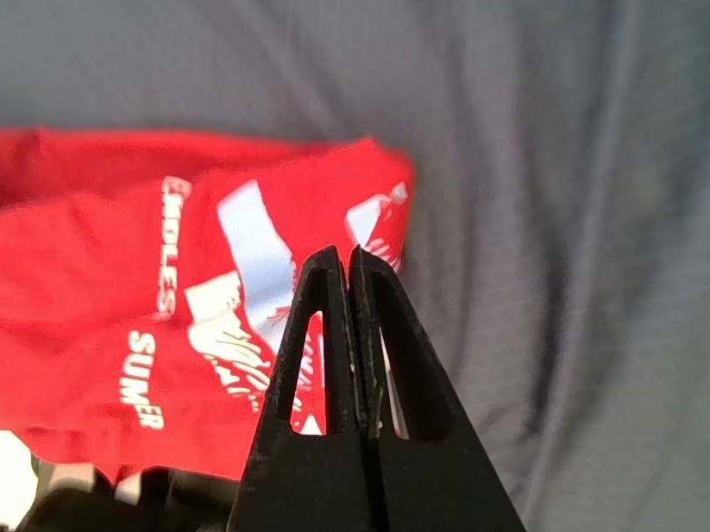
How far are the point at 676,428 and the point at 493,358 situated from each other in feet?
0.236

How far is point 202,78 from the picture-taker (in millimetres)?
237

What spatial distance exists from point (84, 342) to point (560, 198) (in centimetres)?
20.1

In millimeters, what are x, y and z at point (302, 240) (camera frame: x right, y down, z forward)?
(-21, -9, 210)

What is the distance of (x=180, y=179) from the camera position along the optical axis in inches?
8.94

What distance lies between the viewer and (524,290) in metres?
0.224

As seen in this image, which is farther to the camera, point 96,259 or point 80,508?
point 80,508

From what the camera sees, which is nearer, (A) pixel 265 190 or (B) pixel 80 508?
(A) pixel 265 190

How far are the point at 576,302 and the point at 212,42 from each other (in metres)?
0.180

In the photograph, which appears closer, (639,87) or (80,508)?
(639,87)

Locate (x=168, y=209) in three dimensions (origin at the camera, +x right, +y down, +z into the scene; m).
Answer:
(-0.078, -0.023, 0.226)

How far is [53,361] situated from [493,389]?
0.624 feet

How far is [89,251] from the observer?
0.234 metres

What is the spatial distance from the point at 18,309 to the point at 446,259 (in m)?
0.191

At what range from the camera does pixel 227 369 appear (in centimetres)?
21.4

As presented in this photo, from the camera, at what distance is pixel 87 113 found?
0.252 m

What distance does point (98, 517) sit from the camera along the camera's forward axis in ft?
1.611

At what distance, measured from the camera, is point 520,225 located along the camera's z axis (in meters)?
0.220

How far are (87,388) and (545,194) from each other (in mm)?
203

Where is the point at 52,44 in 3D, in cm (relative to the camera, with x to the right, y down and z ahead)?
(-14.0, -10.3, 24.7)

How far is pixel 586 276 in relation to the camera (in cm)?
21.8
